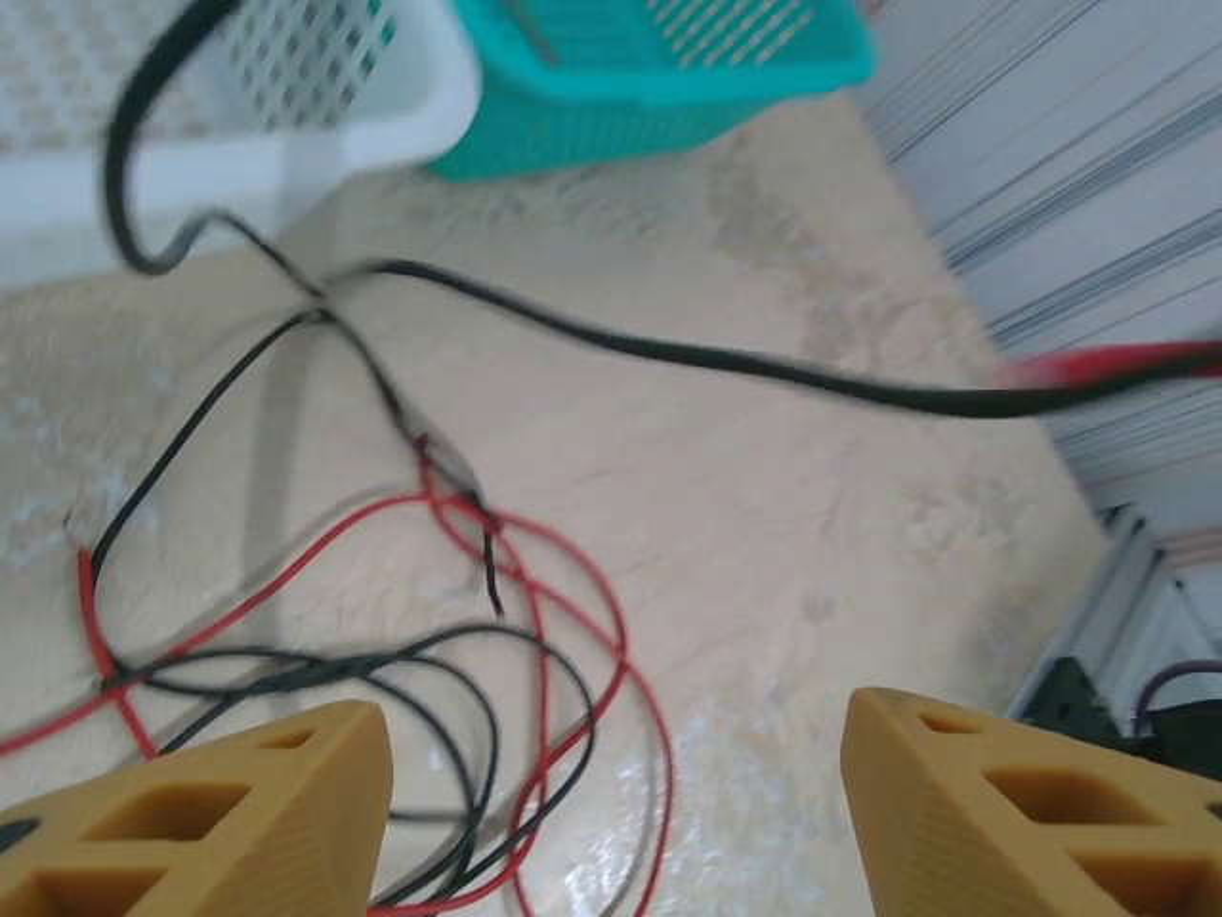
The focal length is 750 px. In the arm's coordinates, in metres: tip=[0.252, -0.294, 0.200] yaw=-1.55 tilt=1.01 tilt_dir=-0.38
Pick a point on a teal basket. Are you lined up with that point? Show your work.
Teal basket: pixel (592, 81)
Where the gripper would land if it went straight down: (299, 769)
Error right in the picture ≈ 0.037 m
Error up in the picture ≈ 0.221 m
Picture right, in the arm's axes = (cos(yaw), sin(yaw)) = (cos(-1.55), sin(-1.55)) = (0.021, -1.000)
Picture up, in the arm's axes = (-sin(yaw), cos(yaw)) = (1.000, 0.021)
Move = error right × picture right + error up × picture up = 0.037 × (0.021, -1.000) + 0.221 × (1.000, 0.021) = (0.222, -0.032) m
Goal = tip + move = (0.252, -0.294) + (0.222, -0.032) = (0.474, -0.326) m
Distance to move = √(0.222² + (-0.032)²) = 0.224 m
Lined up (within 0.02 m)? 0.224 ≥ 0.02, so no
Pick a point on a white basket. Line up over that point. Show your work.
White basket: pixel (308, 94)
Where the gripper would land if it went straight down: (299, 769)
Error right in the picture ≈ -0.047 m
Error up in the picture ≈ 0.221 m
Picture right, in the arm's axes = (cos(yaw), sin(yaw)) = (cos(-1.55), sin(-1.55)) = (0.021, -1.000)
Picture up, in the arm's axes = (-sin(yaw), cos(yaw)) = (1.000, 0.021)
Move = error right × picture right + error up × picture up = -0.047 × (0.021, -1.000) + 0.221 × (1.000, 0.021) = (0.220, 0.052) m
Goal = tip + move = (0.252, -0.294) + (0.220, 0.052) = (0.472, -0.242) m
Distance to move = √(0.220² + 0.052²) = 0.226 m
Lined up before moving (within 0.02 m)? 0.226 ≥ 0.02, so no
